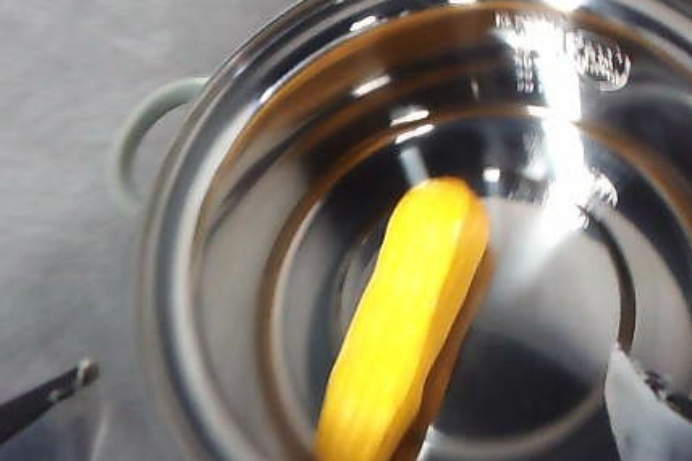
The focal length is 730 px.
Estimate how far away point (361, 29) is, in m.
0.299
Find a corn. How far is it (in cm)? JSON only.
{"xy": [400, 334], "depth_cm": 29.1}
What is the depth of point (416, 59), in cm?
31.4
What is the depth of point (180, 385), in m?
0.254
